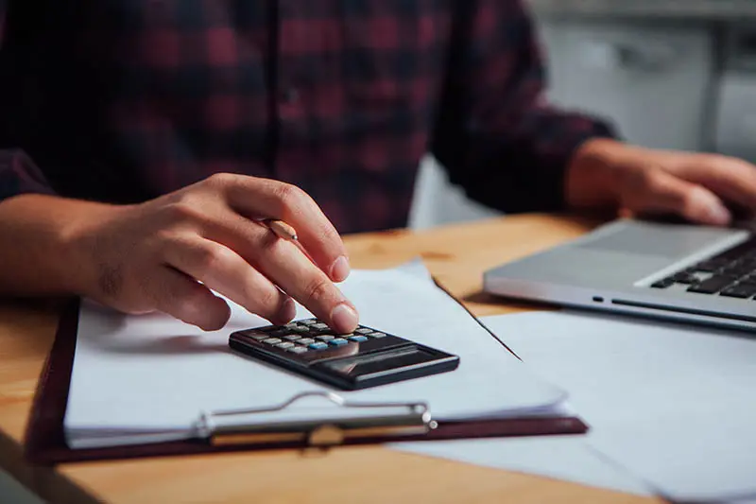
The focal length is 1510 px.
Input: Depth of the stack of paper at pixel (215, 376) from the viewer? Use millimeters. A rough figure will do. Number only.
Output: 647
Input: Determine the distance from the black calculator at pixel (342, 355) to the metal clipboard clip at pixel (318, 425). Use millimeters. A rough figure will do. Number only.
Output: 69
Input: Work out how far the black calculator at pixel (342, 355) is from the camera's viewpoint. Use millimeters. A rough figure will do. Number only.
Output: 657
